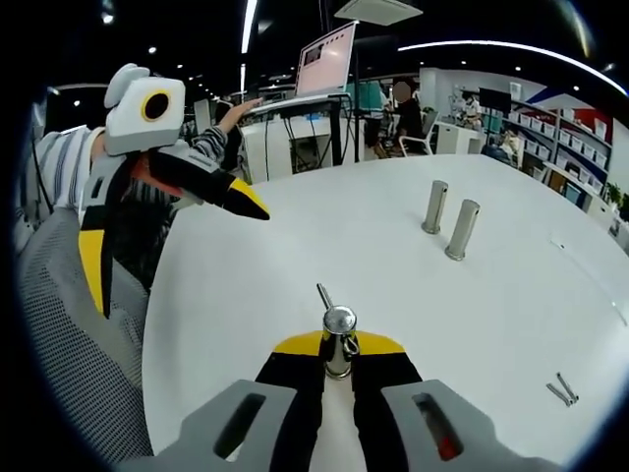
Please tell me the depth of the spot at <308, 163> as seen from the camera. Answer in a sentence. Relative to the camera, the spot at <308, 163> sits at a depth of 237.2 cm.
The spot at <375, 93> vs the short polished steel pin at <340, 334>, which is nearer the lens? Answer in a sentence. In the comparison between the spot at <375, 93> and the short polished steel pin at <340, 334>, the closer to the camera is the short polished steel pin at <340, 334>.
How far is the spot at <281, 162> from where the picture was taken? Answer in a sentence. The scene depth at the spot at <281, 162> is 177.3 cm.
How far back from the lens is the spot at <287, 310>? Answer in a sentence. From the viewpoint of this photo, the spot at <287, 310> is 16.4 cm away.
